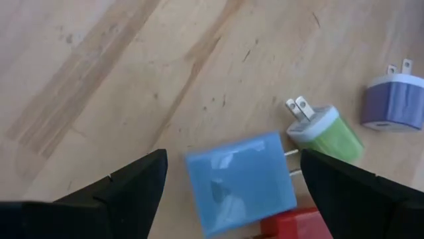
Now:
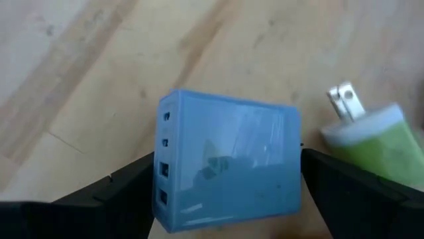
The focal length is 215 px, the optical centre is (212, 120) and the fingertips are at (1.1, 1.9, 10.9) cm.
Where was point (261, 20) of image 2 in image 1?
[249, 39]
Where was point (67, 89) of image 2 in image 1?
[88, 91]
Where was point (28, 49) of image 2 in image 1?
[50, 55]
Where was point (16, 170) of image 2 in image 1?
[45, 162]
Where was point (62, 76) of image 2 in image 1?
[83, 79]
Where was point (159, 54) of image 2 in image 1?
[168, 63]
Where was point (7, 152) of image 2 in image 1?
[35, 147]
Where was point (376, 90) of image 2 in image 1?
[330, 94]
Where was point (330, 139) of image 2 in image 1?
[294, 137]
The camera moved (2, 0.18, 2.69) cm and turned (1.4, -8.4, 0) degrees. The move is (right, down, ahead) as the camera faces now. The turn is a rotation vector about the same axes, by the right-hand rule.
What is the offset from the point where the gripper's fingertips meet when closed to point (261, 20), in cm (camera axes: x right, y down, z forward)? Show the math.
In image 1: (249, 39)
Lens distortion: small
Without the rotation = (249, 39) rotated by (-1.4, 8.4, 0) degrees = (282, 42)
Parallax in y = 42 - 20 = 22 px
Pixels from centre = 42 - 120 = -78 px
Depth = (focal length * move down - pixels from centre * move ahead) / parallax = (215 * 0.18 - (-78) * 2.69) / 22 = (38.7 - (-209.82)) / 22 = 248.52 / 22 = 11.3 cm
Right of the camera = (x - centre x) * depth / focal length = (261 - 212) * 11.3 / 215 = 2.6 cm
Down from the camera = (y - centre y) * depth / focal length = (20 - 120) * 11.3 / 215 = -5.3 cm
Offset = (right, down, depth) - fingertips = (2.6, -5.3, 11.3) - (1.1, 1.9, 10.9) = (1.5, -7.2, 0.4) cm
Between the fingers? no
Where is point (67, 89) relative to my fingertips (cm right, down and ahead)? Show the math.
In image 1: (88, 91)
Lens distortion: small
Without the rotation = (88, 91) rotated by (-1.4, 8.4, 0) degrees = (127, 98)
Parallax in x = 127 - 67 = 60 px
Pixels from centre = 127 - 212 = -85 px
Depth = (focal length * move right - pixels from centre * move ahead) / parallax = (215 * 2 - (-85) * 2.69) / 60 = (430 - (-228.65)) / 60 = 658.65 / 60 = 11.0 cm
Right of the camera = (x - centre x) * depth / focal length = (67 - 212) * 11.0 / 215 = -7.4 cm
Down from the camera = (y - centre y) * depth / focal length = (89 - 120) * 11.0 / 215 = -1.6 cm
Offset = (right, down, depth) - fingertips = (-7.4, -1.6, 11.0) - (1.1, 1.9, 10.9) = (-8.5, -3.5, 0.1) cm
Between the fingers? no
